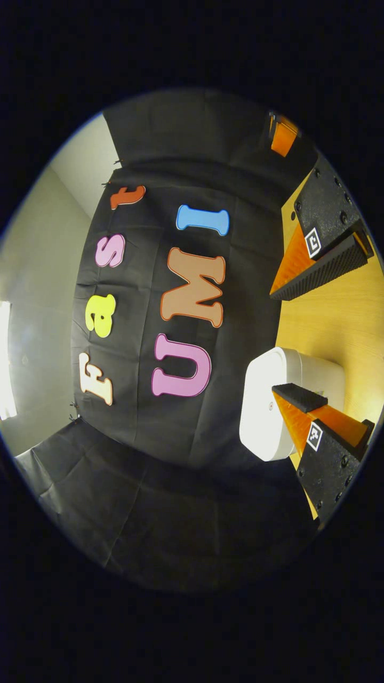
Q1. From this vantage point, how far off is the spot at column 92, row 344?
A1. about 29.9 inches

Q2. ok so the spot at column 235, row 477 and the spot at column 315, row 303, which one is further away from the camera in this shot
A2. the spot at column 235, row 477

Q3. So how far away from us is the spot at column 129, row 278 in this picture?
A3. about 28.1 inches

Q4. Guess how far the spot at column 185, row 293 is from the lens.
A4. about 27.6 inches

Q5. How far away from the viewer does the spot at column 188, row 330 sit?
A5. about 28.9 inches

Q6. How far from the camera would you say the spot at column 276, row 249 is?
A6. about 26.2 inches

